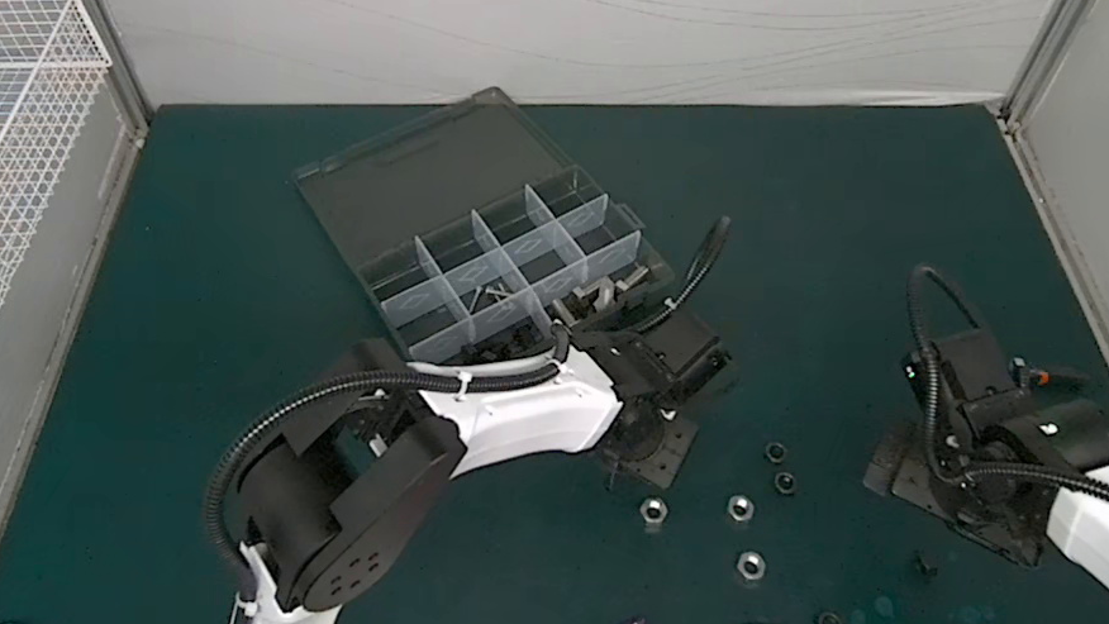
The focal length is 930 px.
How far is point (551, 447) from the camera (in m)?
0.621
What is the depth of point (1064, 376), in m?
0.978
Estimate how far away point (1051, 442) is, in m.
0.577
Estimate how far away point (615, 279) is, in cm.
104.8
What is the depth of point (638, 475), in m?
0.832
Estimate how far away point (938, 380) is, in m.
0.666
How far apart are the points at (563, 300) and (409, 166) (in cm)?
29.9
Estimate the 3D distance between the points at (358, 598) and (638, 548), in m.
0.412
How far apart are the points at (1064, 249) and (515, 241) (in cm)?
69.7
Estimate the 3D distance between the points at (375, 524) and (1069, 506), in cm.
40.6
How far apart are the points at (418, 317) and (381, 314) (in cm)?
5.2
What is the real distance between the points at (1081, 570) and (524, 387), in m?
0.353
